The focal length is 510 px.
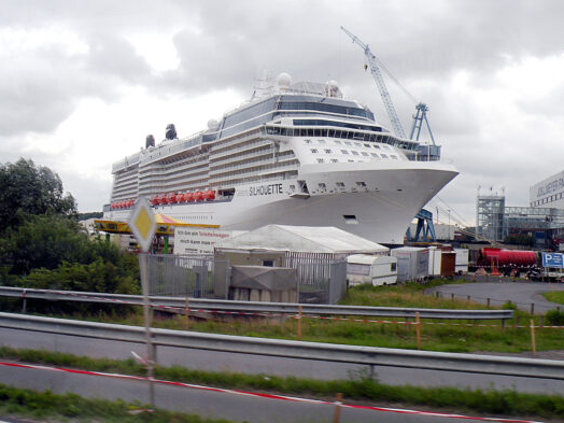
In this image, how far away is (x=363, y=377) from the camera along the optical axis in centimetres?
690

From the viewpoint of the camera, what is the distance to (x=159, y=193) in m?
64.6

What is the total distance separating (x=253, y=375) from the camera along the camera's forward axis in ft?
24.0

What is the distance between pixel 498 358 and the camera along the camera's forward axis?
260 inches

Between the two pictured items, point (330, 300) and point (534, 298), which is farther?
point (534, 298)

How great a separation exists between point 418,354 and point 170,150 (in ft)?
194

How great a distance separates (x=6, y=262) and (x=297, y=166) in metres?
22.8

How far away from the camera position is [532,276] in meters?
34.7

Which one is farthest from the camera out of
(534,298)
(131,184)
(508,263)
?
(131,184)

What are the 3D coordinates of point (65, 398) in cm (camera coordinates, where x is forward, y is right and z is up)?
(606, -256, -221)

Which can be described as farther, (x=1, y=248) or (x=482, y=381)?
(x=1, y=248)

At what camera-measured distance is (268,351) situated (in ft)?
23.3

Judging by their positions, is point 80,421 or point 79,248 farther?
point 79,248

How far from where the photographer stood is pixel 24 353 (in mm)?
8166

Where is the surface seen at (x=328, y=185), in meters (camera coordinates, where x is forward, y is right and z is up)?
(35.34, 3.23, 1.79)

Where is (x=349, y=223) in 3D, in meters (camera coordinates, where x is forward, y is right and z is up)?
(37.46, 4.93, -0.86)

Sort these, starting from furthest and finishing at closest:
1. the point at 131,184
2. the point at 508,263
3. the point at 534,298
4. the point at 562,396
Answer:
the point at 131,184 > the point at 508,263 > the point at 534,298 > the point at 562,396

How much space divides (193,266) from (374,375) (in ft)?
38.8

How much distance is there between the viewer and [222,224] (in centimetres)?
4561

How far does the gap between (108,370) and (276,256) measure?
43.4 ft

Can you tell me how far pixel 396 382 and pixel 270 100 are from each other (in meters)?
40.0

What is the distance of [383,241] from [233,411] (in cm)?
3356

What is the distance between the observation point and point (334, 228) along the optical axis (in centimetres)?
3018
